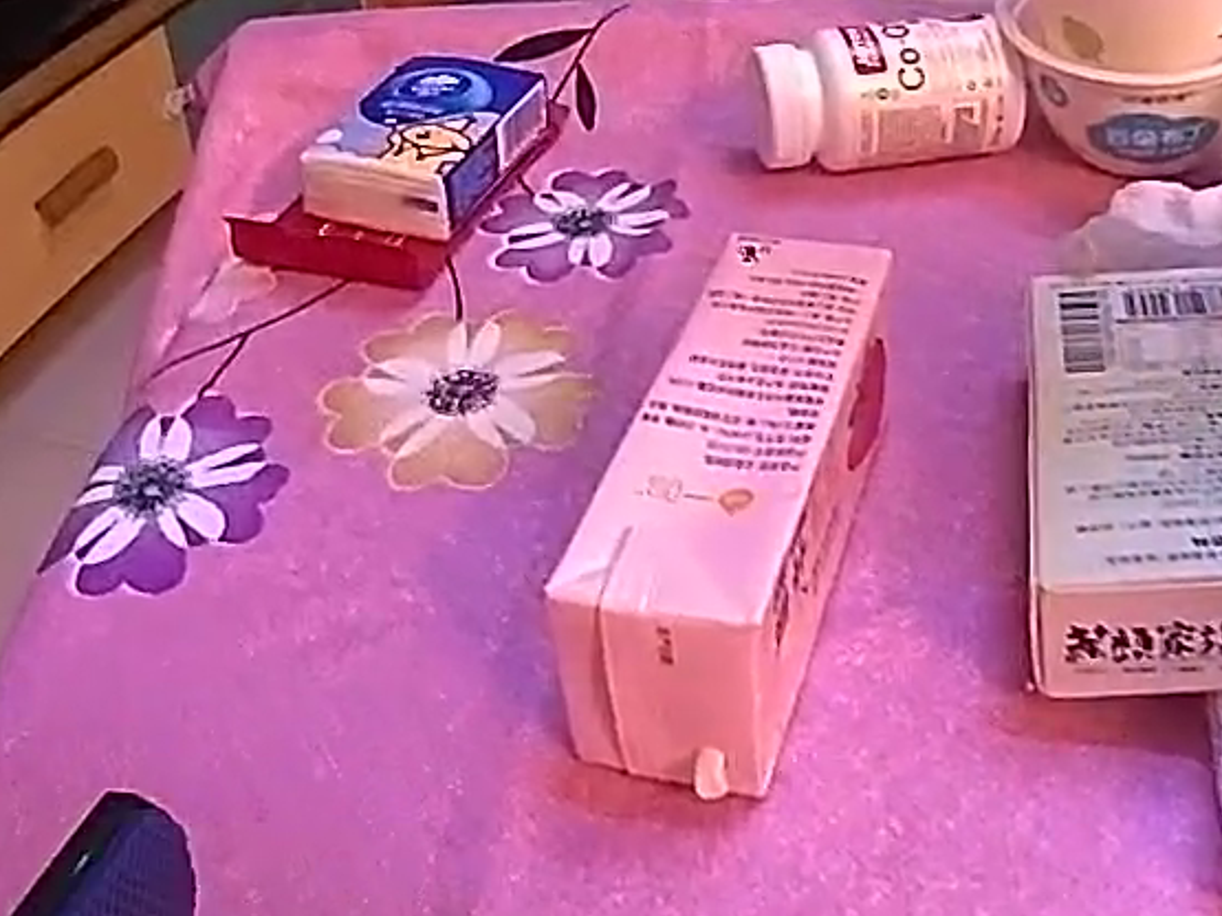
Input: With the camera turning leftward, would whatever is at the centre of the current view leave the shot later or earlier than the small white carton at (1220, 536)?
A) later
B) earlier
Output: A
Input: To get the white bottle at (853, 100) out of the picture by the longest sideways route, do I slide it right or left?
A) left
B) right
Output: A
